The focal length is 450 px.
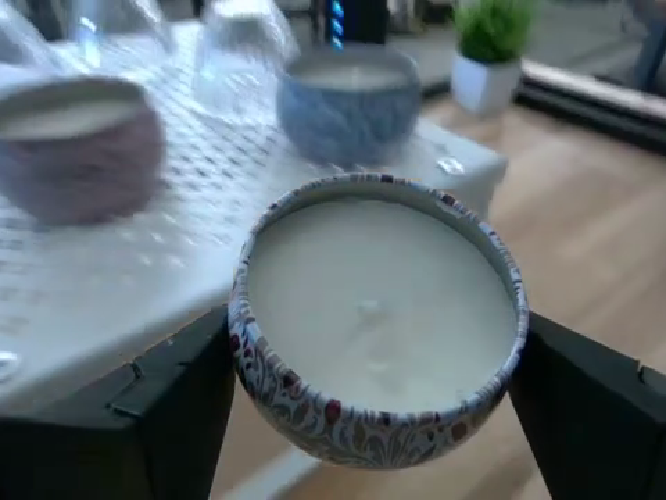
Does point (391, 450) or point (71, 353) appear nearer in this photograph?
point (391, 450)

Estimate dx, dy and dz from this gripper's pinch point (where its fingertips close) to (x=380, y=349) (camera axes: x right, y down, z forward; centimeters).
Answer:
(0.1, -0.2, -2.7)

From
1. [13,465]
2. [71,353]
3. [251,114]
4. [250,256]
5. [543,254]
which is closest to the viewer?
[13,465]

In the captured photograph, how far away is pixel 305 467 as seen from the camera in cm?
24.7

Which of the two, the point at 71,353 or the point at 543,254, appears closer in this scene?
the point at 71,353

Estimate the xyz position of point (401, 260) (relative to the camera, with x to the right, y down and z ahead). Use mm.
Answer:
(14, 2, 95)

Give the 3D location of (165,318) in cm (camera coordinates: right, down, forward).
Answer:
(-4.8, 2.0, 12.8)

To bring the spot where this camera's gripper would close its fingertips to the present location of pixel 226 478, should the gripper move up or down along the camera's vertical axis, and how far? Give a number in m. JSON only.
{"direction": "down", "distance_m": 0.104}

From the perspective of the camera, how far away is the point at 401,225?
10.0 centimetres

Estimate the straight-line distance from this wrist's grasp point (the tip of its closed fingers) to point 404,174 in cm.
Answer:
9.9

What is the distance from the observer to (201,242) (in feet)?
0.501

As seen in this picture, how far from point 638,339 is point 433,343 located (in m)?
0.325

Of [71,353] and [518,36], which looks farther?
[518,36]

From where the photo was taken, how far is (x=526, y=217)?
0.441 metres

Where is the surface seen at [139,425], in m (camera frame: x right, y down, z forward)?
(-0.027, 0.024, 0.061)

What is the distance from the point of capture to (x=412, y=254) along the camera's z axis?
0.315ft

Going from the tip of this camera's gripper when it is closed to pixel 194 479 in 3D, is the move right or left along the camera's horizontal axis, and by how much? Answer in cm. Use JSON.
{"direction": "left", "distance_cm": 3.3}

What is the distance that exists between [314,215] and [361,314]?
2.5 centimetres

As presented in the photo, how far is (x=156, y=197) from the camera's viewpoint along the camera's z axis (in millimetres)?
171

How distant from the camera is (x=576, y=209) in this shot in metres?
0.456

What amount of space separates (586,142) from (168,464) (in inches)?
24.95

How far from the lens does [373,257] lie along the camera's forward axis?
95mm

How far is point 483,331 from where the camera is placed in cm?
8.6

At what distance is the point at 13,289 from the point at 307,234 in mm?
98

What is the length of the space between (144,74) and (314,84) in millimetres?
143

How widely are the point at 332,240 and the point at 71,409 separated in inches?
2.20

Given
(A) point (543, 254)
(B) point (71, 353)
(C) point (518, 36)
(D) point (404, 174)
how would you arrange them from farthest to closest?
(C) point (518, 36)
(A) point (543, 254)
(D) point (404, 174)
(B) point (71, 353)
